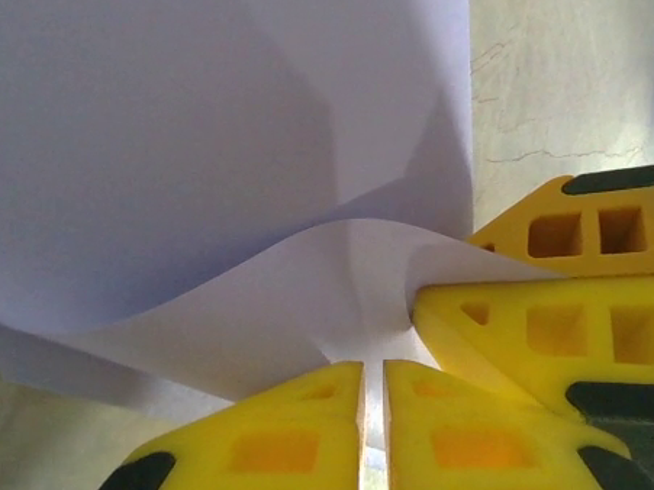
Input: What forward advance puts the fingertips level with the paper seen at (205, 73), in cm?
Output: ~0.9 cm.
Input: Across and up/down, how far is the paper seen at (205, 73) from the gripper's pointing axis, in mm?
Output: Left 23 mm / up 51 mm.
